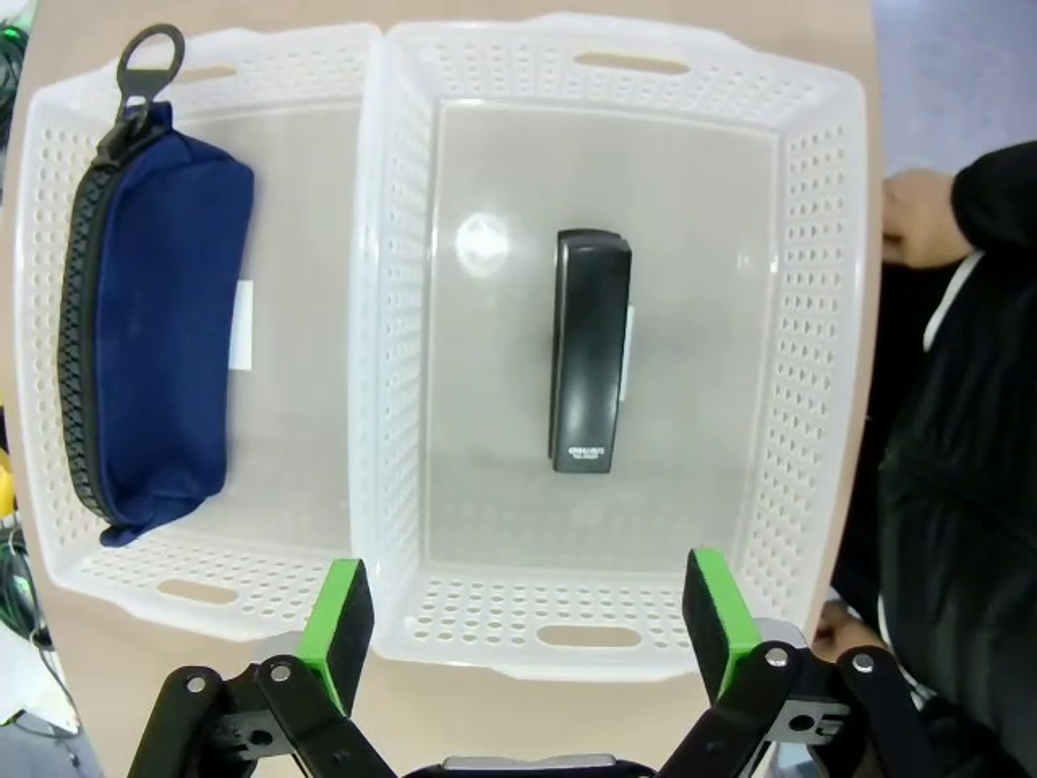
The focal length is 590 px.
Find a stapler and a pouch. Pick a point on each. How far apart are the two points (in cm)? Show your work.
Stapler: at (592, 373), depth ≈ 25.9 cm
Pouch: at (151, 324), depth ≈ 25.2 cm
Difference in the image plane ≈ 21.7 cm
Depth difference = 25.9 − 25.2 = 0.7 cm
Total distance = √(difference in the image plane² + depth difference²) = √(21.7² + 0.7²) = 21.7 cm
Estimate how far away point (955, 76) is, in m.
1.064
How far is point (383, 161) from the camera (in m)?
0.224
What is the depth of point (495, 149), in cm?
28.7
